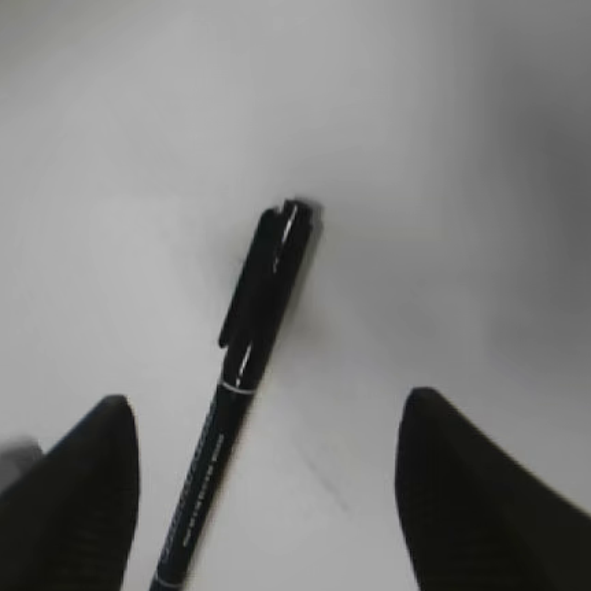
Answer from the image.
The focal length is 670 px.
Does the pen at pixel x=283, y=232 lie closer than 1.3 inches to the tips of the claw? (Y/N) N.
